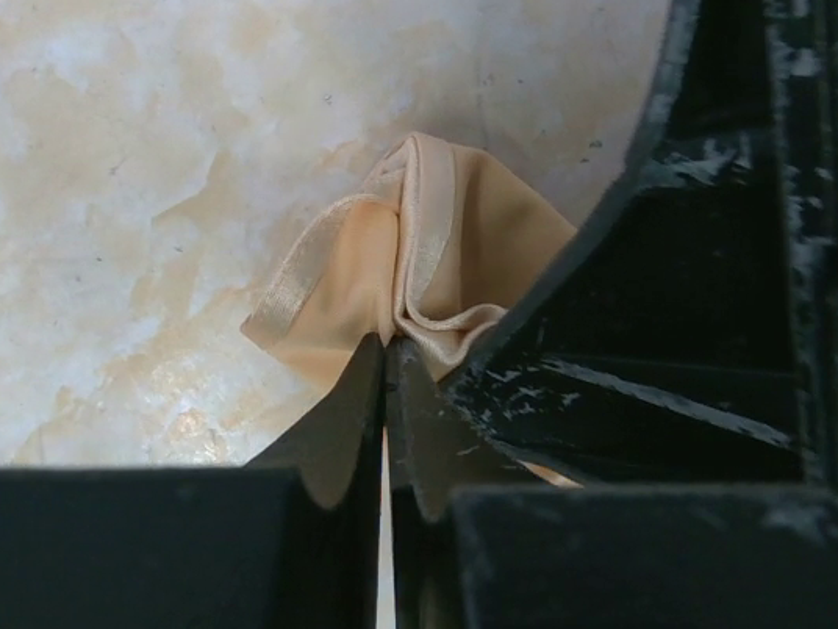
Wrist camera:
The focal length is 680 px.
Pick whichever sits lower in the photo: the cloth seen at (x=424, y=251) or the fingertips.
The fingertips
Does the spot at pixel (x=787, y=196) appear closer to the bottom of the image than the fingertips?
No
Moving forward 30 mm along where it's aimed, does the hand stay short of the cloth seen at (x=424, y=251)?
No
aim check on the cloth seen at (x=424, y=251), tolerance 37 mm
Yes
